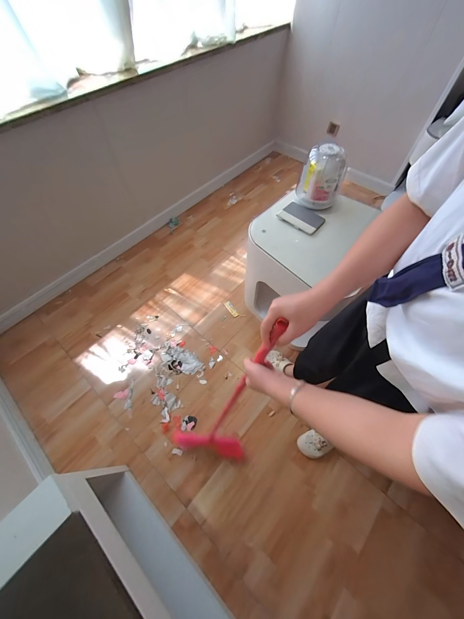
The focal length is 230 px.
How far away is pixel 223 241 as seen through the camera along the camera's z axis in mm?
1832

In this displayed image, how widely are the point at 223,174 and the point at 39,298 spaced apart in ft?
5.56

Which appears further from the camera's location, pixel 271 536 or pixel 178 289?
pixel 178 289

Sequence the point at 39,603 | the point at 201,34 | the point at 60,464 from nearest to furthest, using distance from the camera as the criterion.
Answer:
the point at 39,603, the point at 60,464, the point at 201,34

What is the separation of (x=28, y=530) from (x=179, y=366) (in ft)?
2.52

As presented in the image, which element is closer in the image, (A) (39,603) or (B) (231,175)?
(A) (39,603)

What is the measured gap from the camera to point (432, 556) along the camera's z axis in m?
0.87

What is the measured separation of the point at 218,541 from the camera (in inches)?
36.11

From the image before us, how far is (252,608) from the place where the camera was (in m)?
0.80

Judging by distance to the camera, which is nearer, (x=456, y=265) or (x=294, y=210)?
(x=456, y=265)

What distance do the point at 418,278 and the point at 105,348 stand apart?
1467 mm

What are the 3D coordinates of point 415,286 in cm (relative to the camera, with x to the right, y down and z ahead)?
(20.1, -2.6, 25.6)

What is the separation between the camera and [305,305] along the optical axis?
0.38 m

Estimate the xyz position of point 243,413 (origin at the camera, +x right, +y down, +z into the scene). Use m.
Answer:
(0.054, 0.504, 1.137)

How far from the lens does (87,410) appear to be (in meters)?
1.17

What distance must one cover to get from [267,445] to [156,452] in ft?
1.67

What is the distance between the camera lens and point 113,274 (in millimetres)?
1587

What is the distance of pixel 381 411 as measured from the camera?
1.034 feet

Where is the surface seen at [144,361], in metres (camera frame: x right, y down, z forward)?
(-0.491, 0.289, 1.308)

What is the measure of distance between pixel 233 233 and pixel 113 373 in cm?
131.6

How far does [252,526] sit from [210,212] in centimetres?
193.0

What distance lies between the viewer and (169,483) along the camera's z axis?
1.01 metres

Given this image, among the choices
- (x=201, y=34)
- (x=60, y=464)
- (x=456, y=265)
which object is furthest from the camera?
(x=201, y=34)
